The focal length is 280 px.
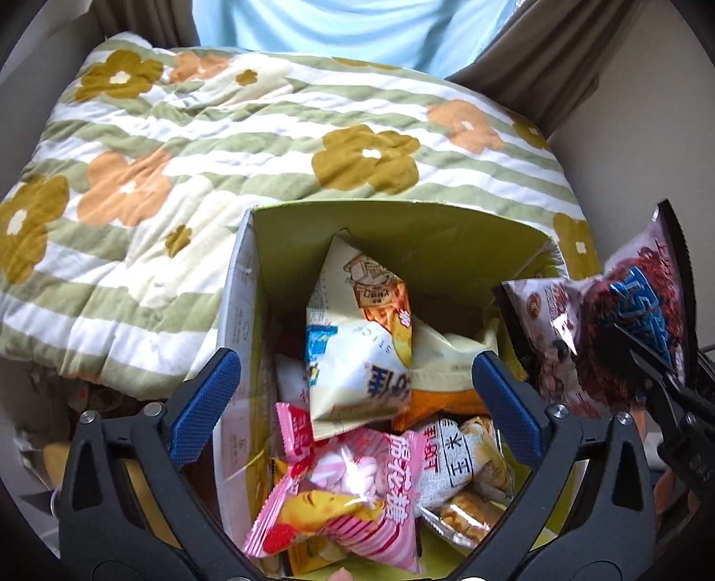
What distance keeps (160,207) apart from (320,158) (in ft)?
1.187

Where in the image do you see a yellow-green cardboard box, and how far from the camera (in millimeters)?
[402, 237], 203 millimeters

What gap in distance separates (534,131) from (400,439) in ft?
4.172

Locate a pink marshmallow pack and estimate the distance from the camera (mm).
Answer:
(357, 495), 103 mm

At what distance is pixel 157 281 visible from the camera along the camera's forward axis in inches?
15.59

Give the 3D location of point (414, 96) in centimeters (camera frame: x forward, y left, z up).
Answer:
(73.5, -18.4, 57.0)

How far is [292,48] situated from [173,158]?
828mm

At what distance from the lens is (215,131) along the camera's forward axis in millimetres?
550

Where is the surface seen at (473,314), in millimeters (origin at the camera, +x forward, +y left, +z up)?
(288, -131, -44)

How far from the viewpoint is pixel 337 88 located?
68.4 cm

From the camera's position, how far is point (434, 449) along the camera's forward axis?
18.1cm

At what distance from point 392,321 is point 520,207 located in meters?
0.698

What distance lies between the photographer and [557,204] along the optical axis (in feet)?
2.359

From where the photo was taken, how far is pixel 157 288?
0.391 meters

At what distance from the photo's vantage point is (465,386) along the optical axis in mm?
203

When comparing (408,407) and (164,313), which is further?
(164,313)

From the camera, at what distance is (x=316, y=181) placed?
21.33 inches

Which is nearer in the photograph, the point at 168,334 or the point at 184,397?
the point at 184,397

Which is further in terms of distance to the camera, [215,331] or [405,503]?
[215,331]
